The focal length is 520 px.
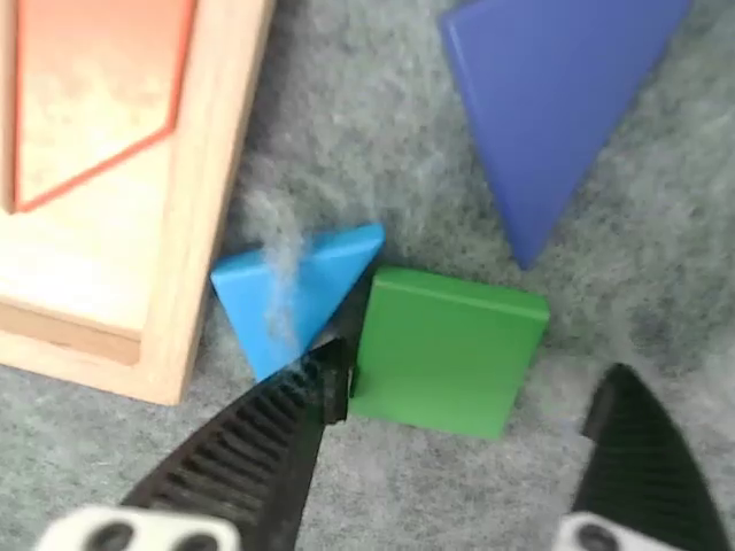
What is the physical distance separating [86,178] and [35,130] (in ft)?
0.036

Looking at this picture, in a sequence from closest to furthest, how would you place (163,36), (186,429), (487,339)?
(163,36) → (487,339) → (186,429)

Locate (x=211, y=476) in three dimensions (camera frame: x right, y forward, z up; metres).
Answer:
(-0.024, 0.084, -0.034)

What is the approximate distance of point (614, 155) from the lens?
0.097m

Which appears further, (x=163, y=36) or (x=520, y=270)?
(x=520, y=270)

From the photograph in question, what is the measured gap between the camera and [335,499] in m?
0.144

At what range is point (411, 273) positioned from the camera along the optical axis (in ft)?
0.344

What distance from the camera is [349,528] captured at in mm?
149

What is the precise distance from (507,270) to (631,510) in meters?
0.048

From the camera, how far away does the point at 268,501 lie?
8.0 cm

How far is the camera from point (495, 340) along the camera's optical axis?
103mm

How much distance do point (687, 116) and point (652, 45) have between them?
19 millimetres

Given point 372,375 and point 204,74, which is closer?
point 204,74

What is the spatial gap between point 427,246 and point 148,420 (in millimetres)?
85

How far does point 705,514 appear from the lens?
0.075m

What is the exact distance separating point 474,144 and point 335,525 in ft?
0.370

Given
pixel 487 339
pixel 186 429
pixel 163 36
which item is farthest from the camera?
pixel 186 429

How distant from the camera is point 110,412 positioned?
0.133 meters

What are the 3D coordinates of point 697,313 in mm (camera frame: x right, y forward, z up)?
(72, 112, -10)

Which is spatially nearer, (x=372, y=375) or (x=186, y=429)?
(x=372, y=375)

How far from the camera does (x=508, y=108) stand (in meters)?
0.086

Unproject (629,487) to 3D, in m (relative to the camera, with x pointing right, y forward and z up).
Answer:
(0.042, 0.081, -0.034)

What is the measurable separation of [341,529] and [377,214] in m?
0.097
